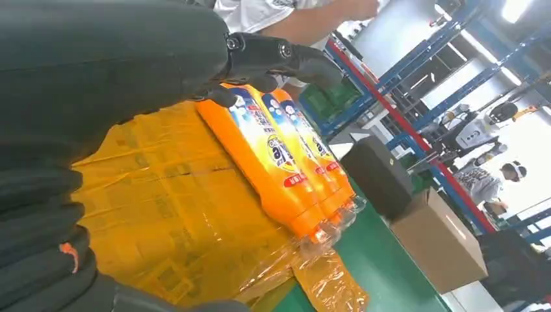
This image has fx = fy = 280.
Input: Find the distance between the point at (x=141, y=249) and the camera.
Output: The depth is 0.246 m.
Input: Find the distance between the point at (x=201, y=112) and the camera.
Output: The depth is 0.439 m.
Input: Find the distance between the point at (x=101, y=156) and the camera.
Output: The depth is 0.273 m.
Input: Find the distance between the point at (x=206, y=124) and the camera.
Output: The depth is 0.450 m.
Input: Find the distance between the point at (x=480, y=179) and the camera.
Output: The depth is 3.258 m.
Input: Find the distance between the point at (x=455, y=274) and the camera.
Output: The depth is 0.709 m.
